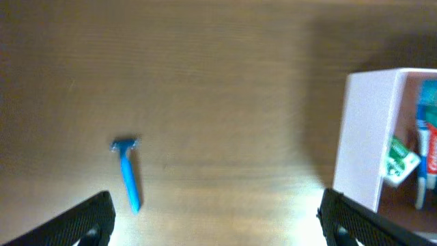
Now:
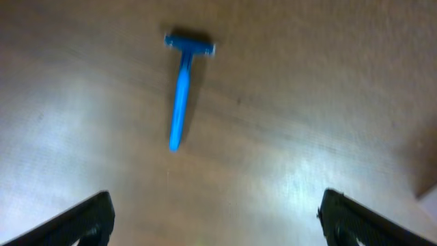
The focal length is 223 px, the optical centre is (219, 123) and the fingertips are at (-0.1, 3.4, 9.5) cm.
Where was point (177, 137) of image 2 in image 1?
[134, 202]
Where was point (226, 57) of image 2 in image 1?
[147, 143]
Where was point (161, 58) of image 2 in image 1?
[112, 158]
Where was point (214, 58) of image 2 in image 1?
[141, 146]
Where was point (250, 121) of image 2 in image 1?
[177, 175]
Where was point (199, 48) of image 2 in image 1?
[129, 144]
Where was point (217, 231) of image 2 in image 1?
out of view
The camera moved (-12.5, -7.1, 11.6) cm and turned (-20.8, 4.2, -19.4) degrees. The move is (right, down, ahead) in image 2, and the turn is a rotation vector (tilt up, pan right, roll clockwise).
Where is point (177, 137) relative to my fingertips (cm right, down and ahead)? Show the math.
In image 1: (134, 202)
Lens distortion: small
Corrected for the turn = (134, 202) rotated by (20.8, -4.2, 19.4) degrees = (110, 86)
Parallax in x = 110 - 177 = -67 px
Pixels from centre = 110 - 219 = -109 px
Depth = (focal length · move right - pixels from centre · move ahead) / parallax = (223 · (-12.5) - (-109) · 11.6) / (-67) = (-2787.5 - (-1264.4)) / (-67) = -1523.1 / (-67) = 22.7 cm
Right of the camera = (x - centre x) · depth / focal length = (177 - 219) · 22.7 / 223 = -4.3 cm
Down from the camera = (y - centre y) · depth / focal length = (137 - 123) · 22.7 / 223 = 1.4 cm
From the fingertips = (right, down, depth) - fingertips = (-4.3, 1.4, 22.7) - (-0.1, 3.4, 9.5) = (-4.2, -2.0, 13.2) cm
If I closed now, would that point be between the fingertips? no
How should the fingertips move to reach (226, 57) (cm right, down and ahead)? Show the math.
In image 1: (147, 143)
Lens distortion: small
Corrected for the turn = (147, 143) rotated by (20.8, -4.2, 19.4) degrees = (136, 31)
Parallax in x = 136 - 226 = -90 px
Pixels from centre = 136 - 219 = -83 px
Depth = (focal length · move right - pixels from centre · move ahead) / parallax = (223 · (-12.5) - (-83) · 11.6) / (-90) = (-2787.5 - (-962.8)) / (-90) = -1824.7 / (-90) = 20.3 cm
Right of the camera = (x - centre x) · depth / focal length = (226 - 219) · 20.3 / 223 = 0.6 cm
Down from the camera = (y - centre y) · depth / focal length = (57 - 123) · 20.3 / 223 = -6.0 cm
From the fingertips = (right, down, depth) - fingertips = (0.6, -6.0, 20.3) - (-0.1, 3.4, 9.5) = (0.7, -9.4, 10.8) cm
If I closed now, would that point be between the fingertips? no
